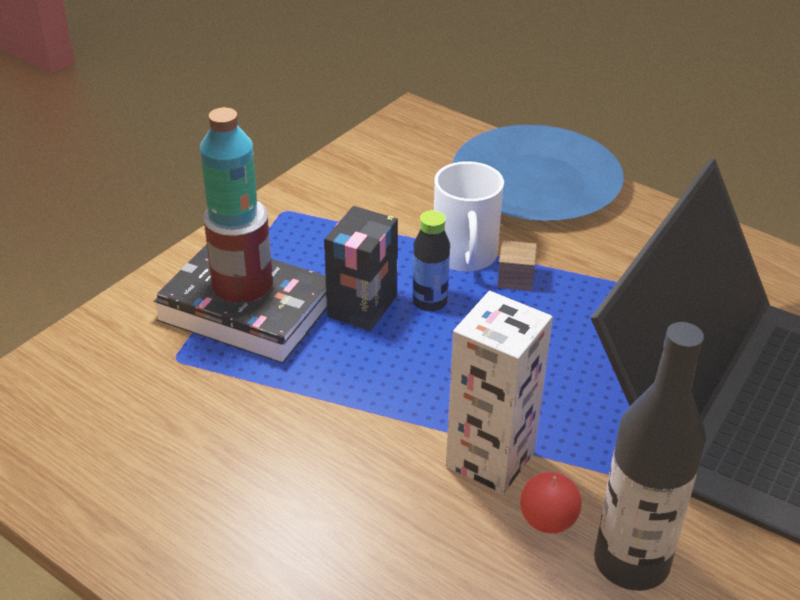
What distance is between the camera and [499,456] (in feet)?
3.767

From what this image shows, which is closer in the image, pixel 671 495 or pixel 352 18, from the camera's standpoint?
pixel 671 495

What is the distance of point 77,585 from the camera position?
3.595 ft

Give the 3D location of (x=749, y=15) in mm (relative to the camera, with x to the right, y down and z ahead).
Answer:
(1114, -907, 3579)

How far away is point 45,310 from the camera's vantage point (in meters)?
2.449

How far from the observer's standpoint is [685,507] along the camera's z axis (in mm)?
1031

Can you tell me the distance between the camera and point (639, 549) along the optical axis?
1051mm

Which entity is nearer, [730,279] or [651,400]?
[651,400]

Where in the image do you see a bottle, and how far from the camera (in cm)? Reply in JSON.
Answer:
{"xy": [653, 470], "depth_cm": 98.1}

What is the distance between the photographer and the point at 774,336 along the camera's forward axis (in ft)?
4.447

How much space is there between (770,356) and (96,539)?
2.591ft

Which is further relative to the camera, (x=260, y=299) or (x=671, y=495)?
(x=260, y=299)

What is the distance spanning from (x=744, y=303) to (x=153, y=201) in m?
1.762

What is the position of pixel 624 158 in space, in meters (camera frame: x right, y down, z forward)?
(0.587, -0.370, 2.936)

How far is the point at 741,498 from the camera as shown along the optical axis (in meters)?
1.164

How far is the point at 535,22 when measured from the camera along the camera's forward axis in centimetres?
352.6

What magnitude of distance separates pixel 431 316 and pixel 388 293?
2.39 inches

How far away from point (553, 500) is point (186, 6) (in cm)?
284.9
